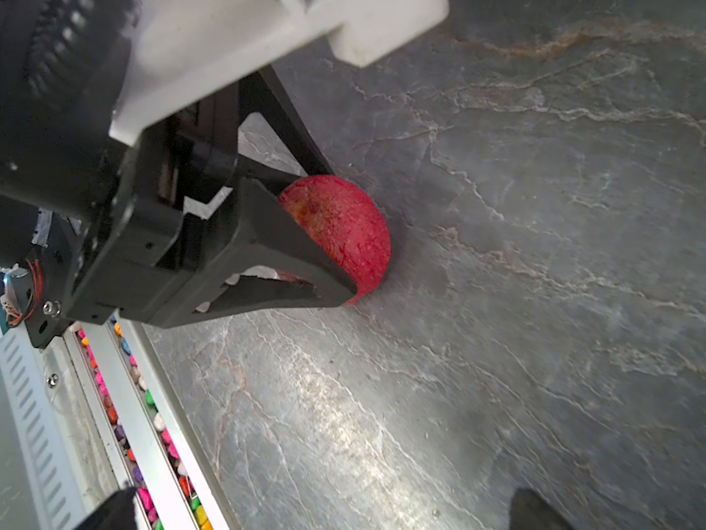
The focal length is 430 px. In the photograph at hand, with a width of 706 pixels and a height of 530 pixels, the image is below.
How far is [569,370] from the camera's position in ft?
0.577

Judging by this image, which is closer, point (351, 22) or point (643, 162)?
point (351, 22)

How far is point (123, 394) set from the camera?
272 mm

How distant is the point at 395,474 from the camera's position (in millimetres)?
192

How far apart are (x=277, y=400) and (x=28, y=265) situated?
0.869ft

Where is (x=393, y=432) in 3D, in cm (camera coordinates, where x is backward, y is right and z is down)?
(-19.7, 1.8, 7.2)

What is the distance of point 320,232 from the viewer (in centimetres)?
18.0

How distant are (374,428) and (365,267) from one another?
0.071 meters

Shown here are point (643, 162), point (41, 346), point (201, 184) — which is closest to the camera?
point (201, 184)

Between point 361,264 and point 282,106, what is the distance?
70mm

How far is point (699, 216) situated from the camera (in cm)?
17.2

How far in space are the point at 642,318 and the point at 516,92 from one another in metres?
0.110

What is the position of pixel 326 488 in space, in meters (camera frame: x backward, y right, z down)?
(-0.202, -0.013, 0.100)

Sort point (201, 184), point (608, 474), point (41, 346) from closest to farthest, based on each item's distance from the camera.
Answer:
point (201, 184)
point (608, 474)
point (41, 346)

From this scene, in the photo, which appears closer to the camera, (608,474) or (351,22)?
(351,22)

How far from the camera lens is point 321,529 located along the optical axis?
0.199 metres

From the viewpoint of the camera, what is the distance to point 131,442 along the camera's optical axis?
0.259 metres

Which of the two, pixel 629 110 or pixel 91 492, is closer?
pixel 629 110

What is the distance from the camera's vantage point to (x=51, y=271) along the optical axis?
323 millimetres

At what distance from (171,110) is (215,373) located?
17.2 centimetres

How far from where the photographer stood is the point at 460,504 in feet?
0.587

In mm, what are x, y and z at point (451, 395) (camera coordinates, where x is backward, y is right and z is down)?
(-191, 43, 53)

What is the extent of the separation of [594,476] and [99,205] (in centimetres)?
19.3
